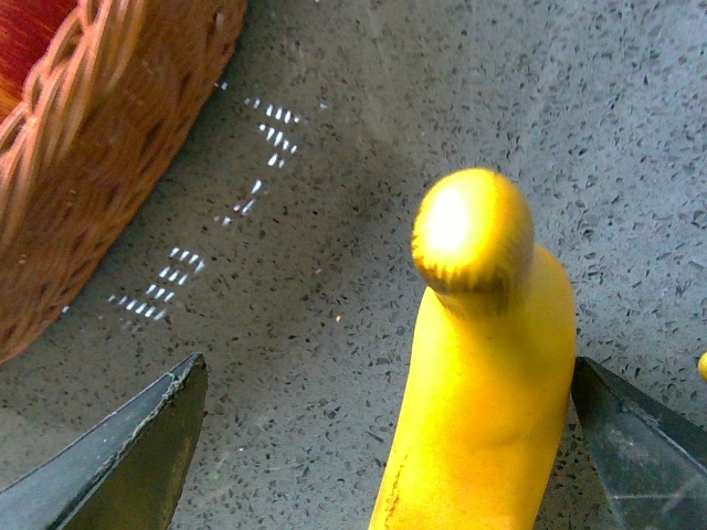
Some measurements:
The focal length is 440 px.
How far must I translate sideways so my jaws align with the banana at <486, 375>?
16 millimeters to the right
